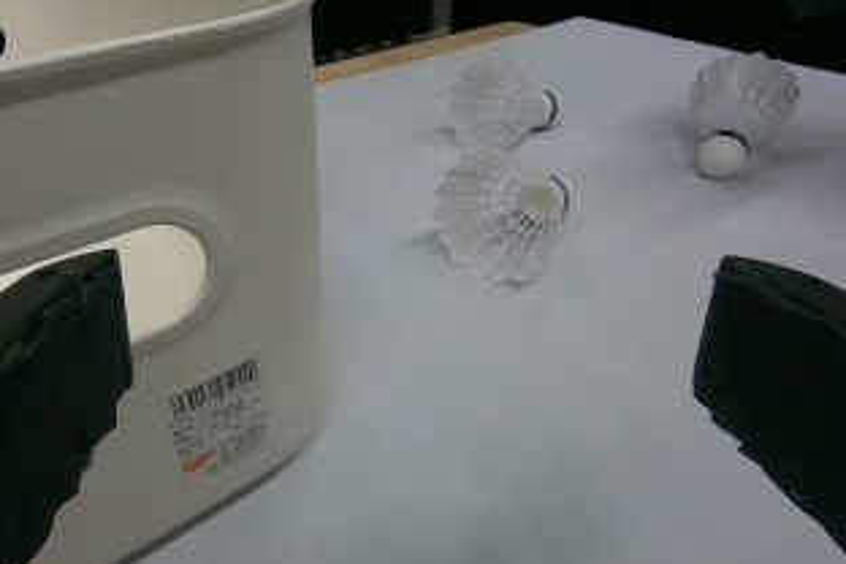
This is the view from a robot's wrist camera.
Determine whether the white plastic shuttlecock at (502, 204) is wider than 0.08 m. no
